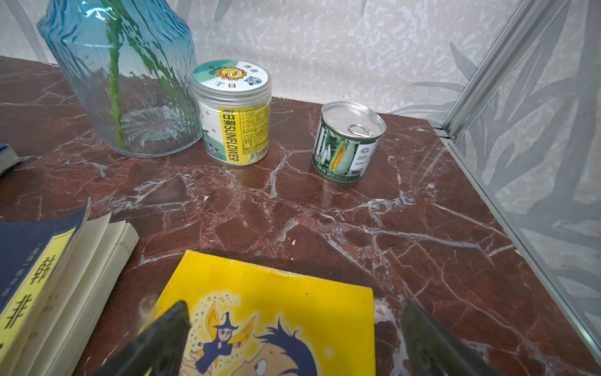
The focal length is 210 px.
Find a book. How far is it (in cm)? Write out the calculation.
Location: (274, 321)
Opposite edges: (150, 313), (373, 313)
Size in the image = 373 - 150 = 223 px
Real size: about 15.3 cm
Distance = focal length * real size / size in the image = 210 * 15.3 / 223 = 14.4 cm
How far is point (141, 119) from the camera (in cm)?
23.0
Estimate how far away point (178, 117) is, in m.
0.248
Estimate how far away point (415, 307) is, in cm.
8.2
